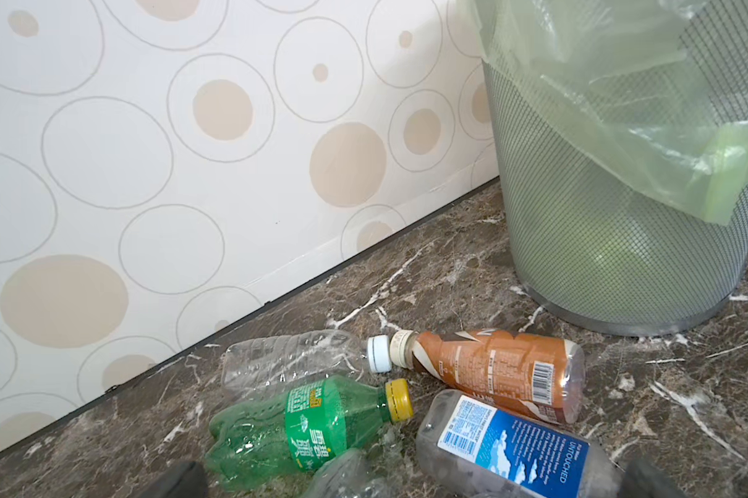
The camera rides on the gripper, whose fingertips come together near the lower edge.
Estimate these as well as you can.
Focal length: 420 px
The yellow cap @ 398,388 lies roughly 24.6 cm from the fingertips.
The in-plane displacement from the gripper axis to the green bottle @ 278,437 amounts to 9.8 cm left and 17.3 cm down.
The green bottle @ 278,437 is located 25.6 cm from the end effector's fingertips.
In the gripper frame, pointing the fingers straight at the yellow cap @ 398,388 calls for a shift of 0.8 cm left and 15.6 cm down.
